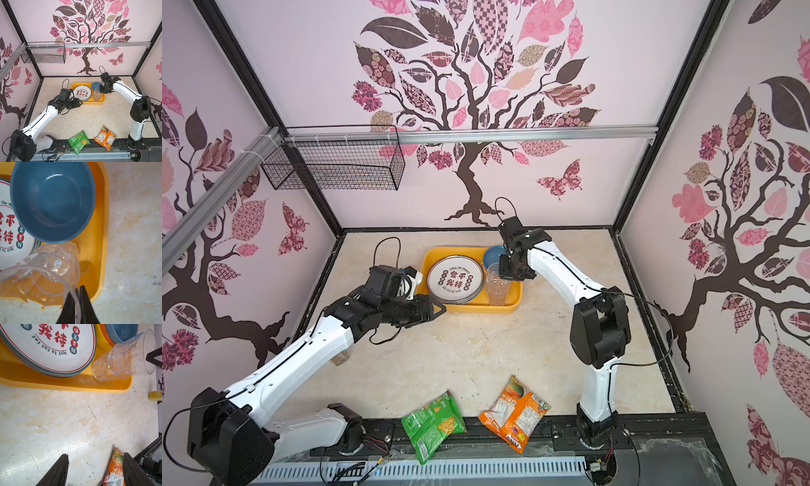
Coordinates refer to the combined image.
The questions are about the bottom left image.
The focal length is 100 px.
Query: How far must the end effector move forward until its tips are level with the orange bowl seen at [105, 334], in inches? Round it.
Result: 9
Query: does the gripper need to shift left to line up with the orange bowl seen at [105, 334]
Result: No.
